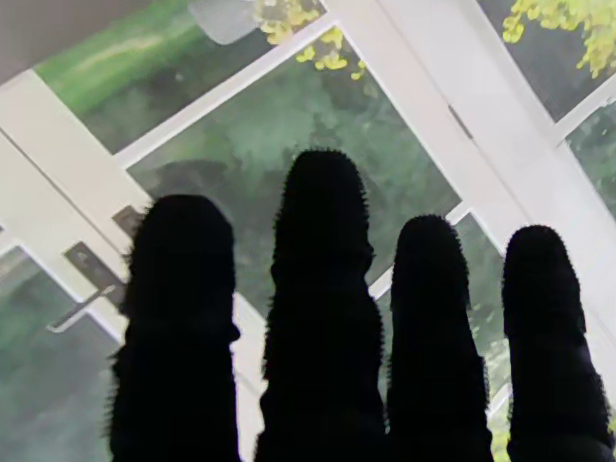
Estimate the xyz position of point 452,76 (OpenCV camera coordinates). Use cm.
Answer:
(13.8, -14.7, 50.3)

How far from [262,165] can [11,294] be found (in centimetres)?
19.6

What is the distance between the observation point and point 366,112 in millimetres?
484

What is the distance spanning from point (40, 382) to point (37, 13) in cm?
24.5

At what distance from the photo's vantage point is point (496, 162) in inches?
20.36

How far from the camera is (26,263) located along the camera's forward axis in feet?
1.370

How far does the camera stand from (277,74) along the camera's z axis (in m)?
0.465

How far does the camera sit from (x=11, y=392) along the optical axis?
41.6 cm

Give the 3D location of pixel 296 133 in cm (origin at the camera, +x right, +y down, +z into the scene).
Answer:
(-0.7, -8.2, 46.8)

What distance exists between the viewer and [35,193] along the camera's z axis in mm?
419

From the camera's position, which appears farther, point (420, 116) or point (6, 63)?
point (420, 116)

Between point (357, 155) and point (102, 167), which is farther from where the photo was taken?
point (357, 155)

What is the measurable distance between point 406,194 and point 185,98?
202 millimetres

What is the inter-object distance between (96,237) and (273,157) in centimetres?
14.4

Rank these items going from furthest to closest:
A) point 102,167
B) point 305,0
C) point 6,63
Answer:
point 305,0 → point 102,167 → point 6,63

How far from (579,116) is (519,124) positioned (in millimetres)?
80

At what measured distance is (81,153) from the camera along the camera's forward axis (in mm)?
425

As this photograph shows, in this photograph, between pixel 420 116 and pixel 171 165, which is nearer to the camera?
pixel 171 165

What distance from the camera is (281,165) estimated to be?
0.464m

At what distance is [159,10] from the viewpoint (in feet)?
1.443

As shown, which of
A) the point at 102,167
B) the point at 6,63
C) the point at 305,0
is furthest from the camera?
the point at 305,0

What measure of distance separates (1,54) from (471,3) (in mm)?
383

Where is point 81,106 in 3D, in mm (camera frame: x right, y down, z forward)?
(-159, -90, 426)
